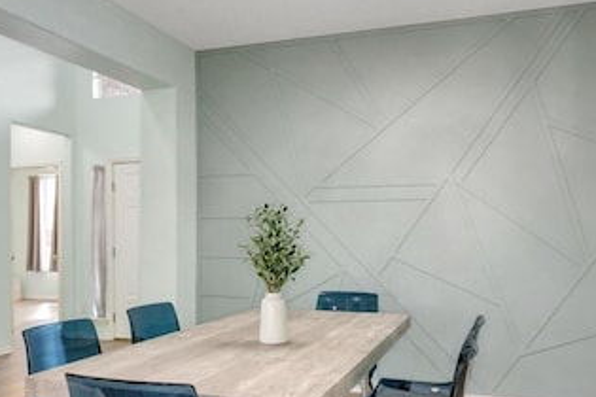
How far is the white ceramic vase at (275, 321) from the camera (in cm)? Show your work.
Edges: (273, 292), (273, 345)
Actual size ≈ 23.4 cm
Size in the image = 345 - 292 = 53 px
Focal length ≈ 580 px
Depth = focal length · actual size / size in the image = 580 · 23.4 / 53 = 256.1 cm
